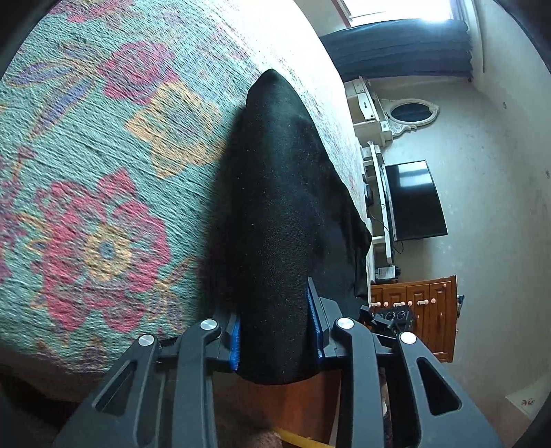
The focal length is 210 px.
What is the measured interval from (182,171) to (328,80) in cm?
86.7

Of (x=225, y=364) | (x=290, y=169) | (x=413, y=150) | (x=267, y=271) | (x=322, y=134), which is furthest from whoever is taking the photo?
(x=413, y=150)

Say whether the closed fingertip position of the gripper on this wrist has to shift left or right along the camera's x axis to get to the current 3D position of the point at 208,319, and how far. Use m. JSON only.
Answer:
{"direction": "left", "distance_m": 0.030}

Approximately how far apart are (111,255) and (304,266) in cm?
10.3

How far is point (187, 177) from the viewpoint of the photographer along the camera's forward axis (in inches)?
4.99

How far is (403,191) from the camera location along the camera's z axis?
1739 mm

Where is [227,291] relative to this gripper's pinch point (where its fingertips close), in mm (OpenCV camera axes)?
(-35, 9, 14)

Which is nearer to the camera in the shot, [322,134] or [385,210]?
[322,134]

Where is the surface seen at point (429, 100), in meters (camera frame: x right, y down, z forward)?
(2.222, -1.893, 2.024)

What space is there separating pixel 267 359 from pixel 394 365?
5.5 cm

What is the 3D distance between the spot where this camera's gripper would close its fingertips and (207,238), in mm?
55

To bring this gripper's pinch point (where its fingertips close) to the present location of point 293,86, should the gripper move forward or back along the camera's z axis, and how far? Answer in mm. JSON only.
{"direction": "forward", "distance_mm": 187}

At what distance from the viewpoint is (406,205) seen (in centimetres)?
166.1

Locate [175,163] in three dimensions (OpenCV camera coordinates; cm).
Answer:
(-6.4, -4.2, 11.9)

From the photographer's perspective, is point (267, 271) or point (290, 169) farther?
point (290, 169)

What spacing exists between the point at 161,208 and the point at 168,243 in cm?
2.1

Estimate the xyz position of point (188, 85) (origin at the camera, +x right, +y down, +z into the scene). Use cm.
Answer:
(-6.8, -11.2, 12.5)

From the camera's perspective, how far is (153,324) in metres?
0.091

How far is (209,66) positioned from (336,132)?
51.5 cm

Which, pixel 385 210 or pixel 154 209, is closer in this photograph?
pixel 154 209

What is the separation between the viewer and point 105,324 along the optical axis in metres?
0.068

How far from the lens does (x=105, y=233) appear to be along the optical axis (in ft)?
0.253

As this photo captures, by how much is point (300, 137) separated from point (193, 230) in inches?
4.35

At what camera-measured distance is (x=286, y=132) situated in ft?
0.473

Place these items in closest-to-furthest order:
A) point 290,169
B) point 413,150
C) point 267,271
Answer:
point 267,271, point 290,169, point 413,150

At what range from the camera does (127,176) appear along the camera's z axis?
9.0 centimetres

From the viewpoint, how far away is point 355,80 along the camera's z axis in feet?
7.713
